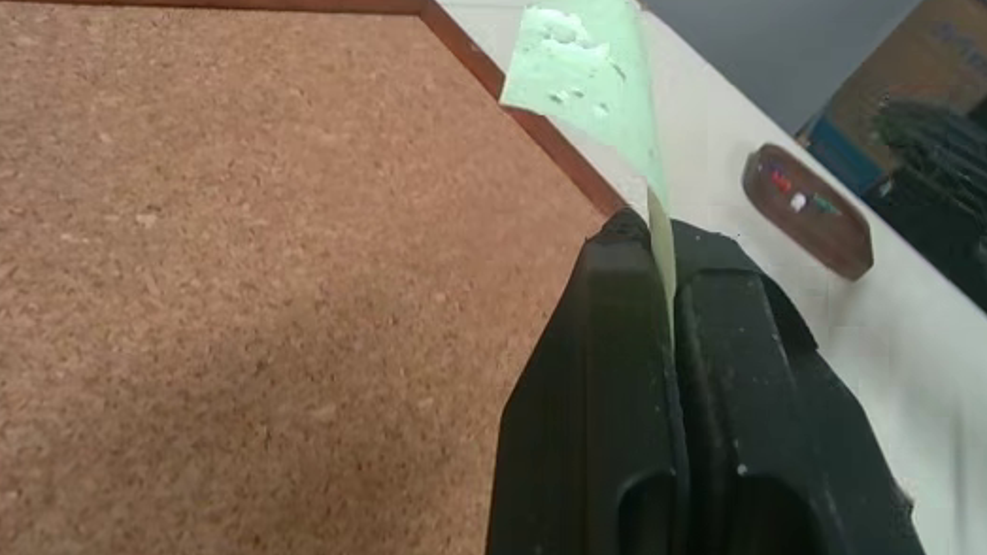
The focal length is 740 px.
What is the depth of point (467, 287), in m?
0.218
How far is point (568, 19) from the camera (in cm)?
9.0
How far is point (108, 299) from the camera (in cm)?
15.0
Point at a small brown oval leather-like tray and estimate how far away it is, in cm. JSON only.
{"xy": [836, 242], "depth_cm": 43.1}
